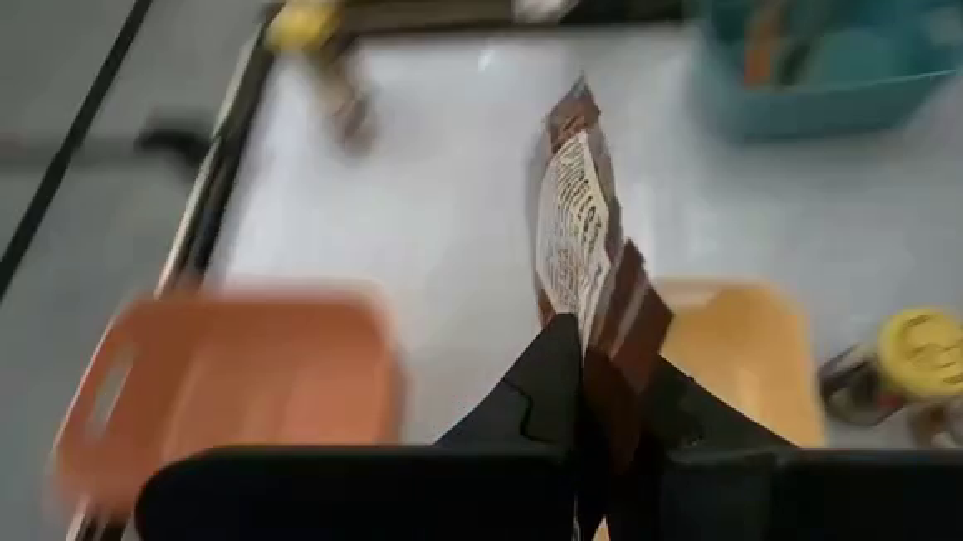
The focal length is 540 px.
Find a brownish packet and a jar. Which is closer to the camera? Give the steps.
Brownish packet: at (633, 322), depth ≈ 7.1 cm
Jar: at (923, 364), depth ≈ 28.0 cm
Depths: 7.1 < 28.0
Answer: brownish packet
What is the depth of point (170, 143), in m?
0.518
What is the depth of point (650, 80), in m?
0.528
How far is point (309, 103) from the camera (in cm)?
55.6
